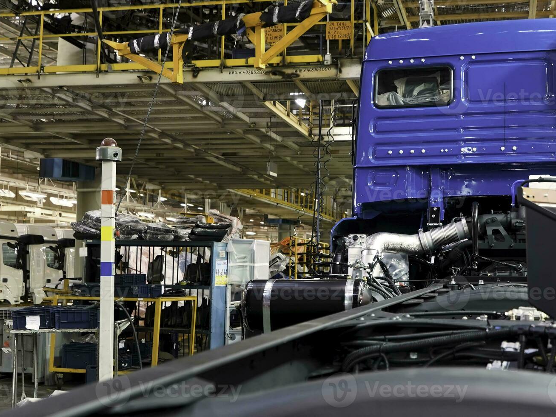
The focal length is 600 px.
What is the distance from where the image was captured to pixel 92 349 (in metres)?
7.54

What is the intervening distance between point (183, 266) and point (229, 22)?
199 inches

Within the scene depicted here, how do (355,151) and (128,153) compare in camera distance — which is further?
(128,153)

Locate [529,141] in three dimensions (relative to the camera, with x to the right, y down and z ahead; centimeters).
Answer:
(201, -54, 467)

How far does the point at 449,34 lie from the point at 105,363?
13.2ft

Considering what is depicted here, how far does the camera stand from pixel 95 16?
335 inches

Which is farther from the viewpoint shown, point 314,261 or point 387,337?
point 314,261

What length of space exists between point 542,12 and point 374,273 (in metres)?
6.88

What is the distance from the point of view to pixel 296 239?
14.0m

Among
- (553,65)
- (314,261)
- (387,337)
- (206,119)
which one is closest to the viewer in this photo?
(387,337)

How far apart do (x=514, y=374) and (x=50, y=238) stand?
1882cm

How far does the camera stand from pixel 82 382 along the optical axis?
815 centimetres

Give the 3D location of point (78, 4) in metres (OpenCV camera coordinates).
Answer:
(-3.92, -4.03, 12.04)

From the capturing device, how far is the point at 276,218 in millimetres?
29354

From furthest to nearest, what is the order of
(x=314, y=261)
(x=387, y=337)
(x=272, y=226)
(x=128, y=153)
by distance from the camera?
(x=272, y=226) > (x=128, y=153) > (x=314, y=261) > (x=387, y=337)

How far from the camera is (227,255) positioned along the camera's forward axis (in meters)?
8.51

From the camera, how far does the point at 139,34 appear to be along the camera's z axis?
43.4 ft

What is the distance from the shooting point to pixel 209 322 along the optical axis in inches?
334

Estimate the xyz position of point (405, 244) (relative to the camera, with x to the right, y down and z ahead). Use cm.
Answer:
(101, 28, 469)

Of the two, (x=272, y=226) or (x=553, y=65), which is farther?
(x=272, y=226)

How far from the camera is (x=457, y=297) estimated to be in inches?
104

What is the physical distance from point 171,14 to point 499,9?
267 inches

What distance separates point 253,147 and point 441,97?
9.95m
